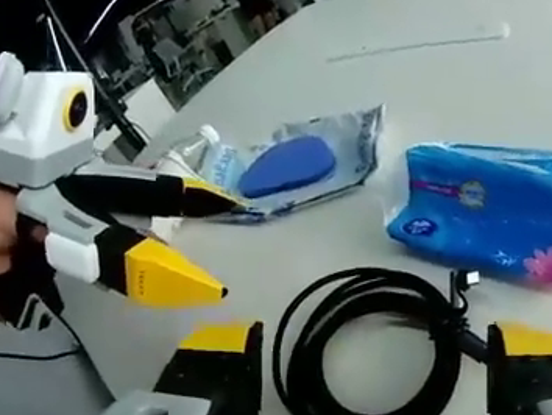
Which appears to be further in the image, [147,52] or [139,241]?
[147,52]

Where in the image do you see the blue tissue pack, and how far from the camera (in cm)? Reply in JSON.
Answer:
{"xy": [499, 214], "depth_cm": 16.9}

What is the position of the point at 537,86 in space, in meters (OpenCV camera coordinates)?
(0.247, -0.119, 0.229)

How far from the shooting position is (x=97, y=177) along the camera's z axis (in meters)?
0.21

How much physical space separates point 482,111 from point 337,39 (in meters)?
0.42

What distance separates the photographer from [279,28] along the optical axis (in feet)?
3.15

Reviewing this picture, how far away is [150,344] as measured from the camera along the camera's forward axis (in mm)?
288

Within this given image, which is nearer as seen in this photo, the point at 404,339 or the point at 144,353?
the point at 404,339

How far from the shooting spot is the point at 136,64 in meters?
4.98

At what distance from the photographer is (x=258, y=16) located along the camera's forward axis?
323.5 centimetres

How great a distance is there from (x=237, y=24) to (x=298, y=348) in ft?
14.58

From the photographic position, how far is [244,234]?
12.40 inches

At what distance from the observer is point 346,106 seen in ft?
1.24

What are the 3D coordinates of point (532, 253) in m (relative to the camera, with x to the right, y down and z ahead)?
(0.140, 0.029, 0.142)

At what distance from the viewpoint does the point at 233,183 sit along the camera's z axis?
375 millimetres

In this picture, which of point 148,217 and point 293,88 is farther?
point 293,88

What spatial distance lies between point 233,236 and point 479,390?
251mm

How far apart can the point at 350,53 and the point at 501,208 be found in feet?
1.37
